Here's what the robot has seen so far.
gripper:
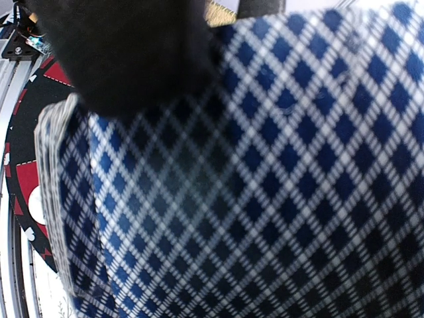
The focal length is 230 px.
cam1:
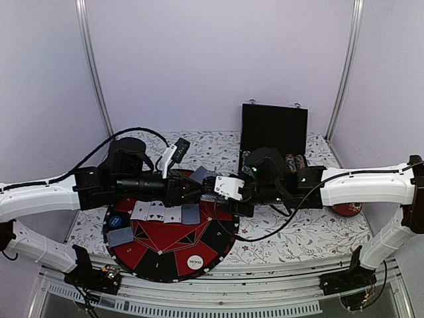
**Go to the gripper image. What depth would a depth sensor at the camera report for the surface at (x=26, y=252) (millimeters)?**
175mm

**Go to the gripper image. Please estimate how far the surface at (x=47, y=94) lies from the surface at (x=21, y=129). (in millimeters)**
64mm

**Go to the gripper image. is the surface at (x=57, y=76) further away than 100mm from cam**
Yes

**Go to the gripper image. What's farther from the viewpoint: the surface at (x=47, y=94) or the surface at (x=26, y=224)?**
The surface at (x=47, y=94)

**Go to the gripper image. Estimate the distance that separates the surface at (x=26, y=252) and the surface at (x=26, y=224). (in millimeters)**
33mm

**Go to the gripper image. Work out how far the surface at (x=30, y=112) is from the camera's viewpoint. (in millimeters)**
227mm

